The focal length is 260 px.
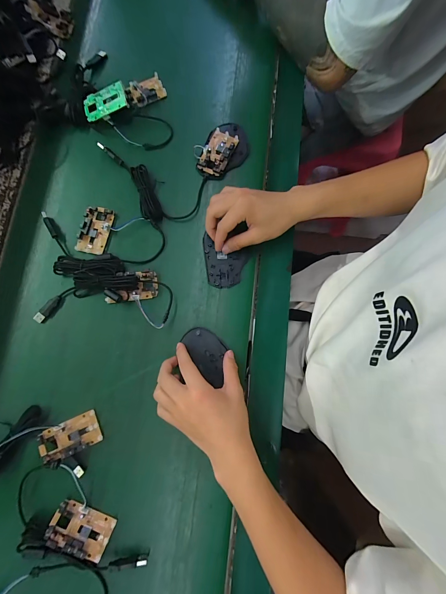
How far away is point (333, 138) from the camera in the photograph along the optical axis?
29.33 inches

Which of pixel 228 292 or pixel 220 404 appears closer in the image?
pixel 220 404

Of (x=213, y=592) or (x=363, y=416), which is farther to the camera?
(x=213, y=592)

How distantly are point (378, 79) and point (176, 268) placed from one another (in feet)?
2.092

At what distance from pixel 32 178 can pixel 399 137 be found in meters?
0.956

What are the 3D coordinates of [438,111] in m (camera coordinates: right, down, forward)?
(0.797, -0.687, 0.970)

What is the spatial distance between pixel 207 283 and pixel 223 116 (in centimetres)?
32.0

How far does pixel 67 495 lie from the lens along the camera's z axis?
1.205 ft

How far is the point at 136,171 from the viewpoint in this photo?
447 millimetres

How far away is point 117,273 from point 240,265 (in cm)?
19.2

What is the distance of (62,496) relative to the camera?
14.42 inches

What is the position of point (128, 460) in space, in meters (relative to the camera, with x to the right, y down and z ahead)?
(-0.135, 0.232, 0.371)

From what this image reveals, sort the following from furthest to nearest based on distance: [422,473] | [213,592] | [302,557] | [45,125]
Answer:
[45,125], [213,592], [302,557], [422,473]

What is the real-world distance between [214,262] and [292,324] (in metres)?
0.199

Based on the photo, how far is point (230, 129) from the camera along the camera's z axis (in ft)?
1.514

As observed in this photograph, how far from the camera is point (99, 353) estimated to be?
0.402 m

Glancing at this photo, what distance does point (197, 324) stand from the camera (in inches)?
15.88

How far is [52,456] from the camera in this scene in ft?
1.175

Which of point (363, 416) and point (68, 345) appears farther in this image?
point (68, 345)

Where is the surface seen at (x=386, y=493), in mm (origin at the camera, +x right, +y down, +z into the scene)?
(151, 181, 242)

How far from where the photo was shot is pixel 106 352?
40.4 cm

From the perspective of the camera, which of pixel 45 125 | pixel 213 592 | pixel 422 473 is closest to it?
pixel 422 473

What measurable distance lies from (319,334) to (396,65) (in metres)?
0.605
